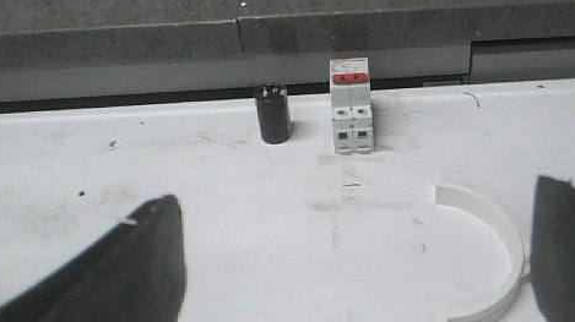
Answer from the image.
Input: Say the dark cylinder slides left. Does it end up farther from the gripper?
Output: Yes.
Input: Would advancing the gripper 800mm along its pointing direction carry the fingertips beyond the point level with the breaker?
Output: Yes.
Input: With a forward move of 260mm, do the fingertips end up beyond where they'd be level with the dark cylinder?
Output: No.
